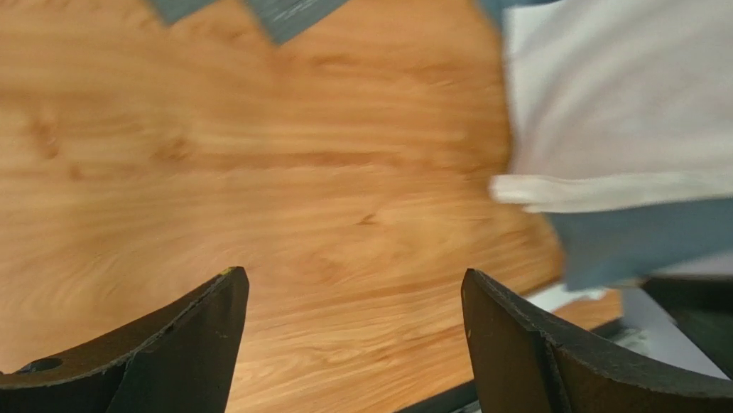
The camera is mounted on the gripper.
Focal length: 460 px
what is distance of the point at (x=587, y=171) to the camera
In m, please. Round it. The point at (x=587, y=171) sits about 0.52 m away.
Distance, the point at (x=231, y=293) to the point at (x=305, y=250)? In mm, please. It comes to 317 mm.
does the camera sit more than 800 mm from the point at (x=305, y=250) No
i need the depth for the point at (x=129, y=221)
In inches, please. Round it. 14 in.
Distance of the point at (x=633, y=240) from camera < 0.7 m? Yes
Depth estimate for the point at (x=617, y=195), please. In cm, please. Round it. 47 cm or so.
